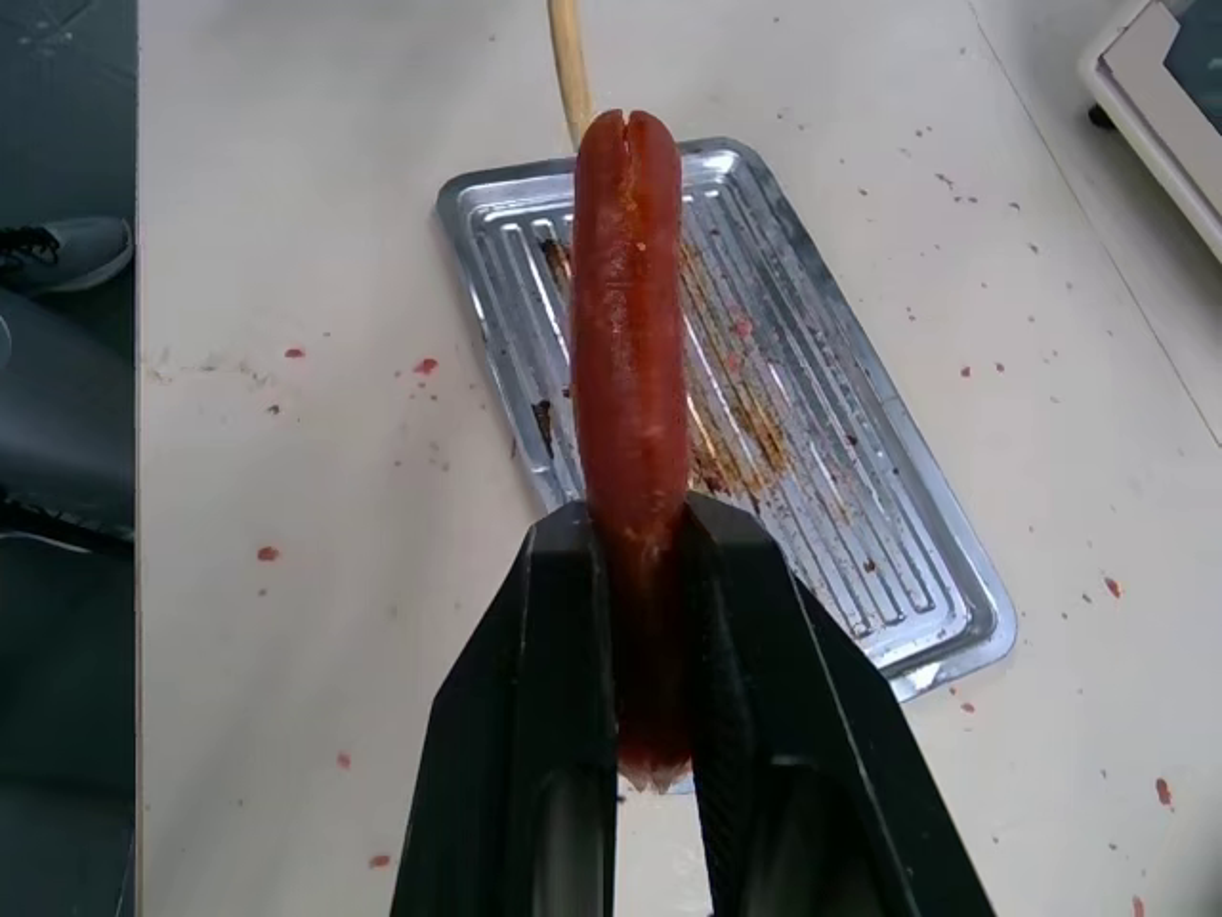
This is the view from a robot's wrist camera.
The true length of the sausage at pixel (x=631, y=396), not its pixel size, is 8.8 cm.
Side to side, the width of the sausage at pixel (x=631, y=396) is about 1.3 cm.
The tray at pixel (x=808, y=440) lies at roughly 26.8 cm from the camera.
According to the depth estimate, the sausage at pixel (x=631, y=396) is 8.9 cm from the camera.
